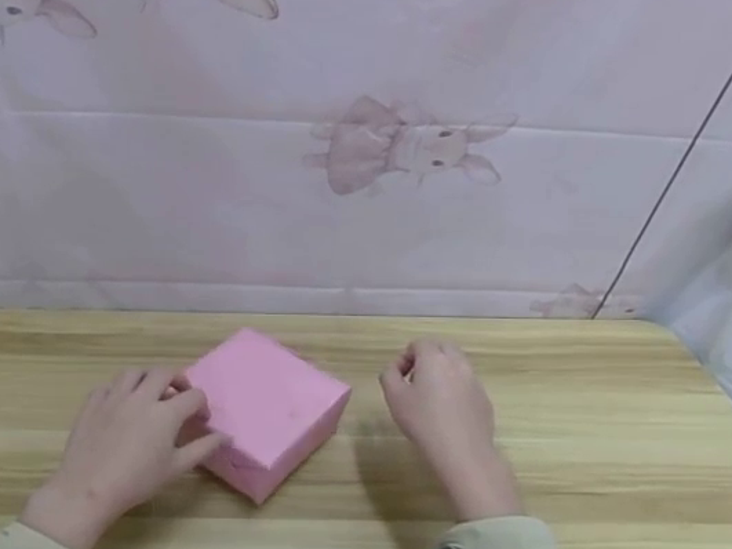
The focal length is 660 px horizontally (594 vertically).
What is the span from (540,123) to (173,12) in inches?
13.87

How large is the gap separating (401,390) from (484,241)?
27.4cm

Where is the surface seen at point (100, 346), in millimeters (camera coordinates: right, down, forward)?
(-270, 81, 642)

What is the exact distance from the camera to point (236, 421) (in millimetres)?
512

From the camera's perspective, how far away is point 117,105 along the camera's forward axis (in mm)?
556

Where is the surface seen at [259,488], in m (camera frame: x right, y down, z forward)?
(-0.083, 0.191, 0.520)

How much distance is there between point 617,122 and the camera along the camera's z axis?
69.2 centimetres

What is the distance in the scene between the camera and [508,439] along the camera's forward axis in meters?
0.65

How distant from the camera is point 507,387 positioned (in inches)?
28.22

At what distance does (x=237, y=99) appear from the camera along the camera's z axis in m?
0.58

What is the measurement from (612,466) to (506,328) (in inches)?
7.92

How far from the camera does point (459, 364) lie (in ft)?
1.72

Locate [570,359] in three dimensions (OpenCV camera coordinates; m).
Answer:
(0.211, 0.102, 0.771)

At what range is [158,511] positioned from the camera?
1.621 ft

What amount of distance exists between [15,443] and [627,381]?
2.001 feet

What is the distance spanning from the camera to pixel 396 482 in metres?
0.58

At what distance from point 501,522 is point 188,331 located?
39.1cm

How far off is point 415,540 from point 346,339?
25.2 cm
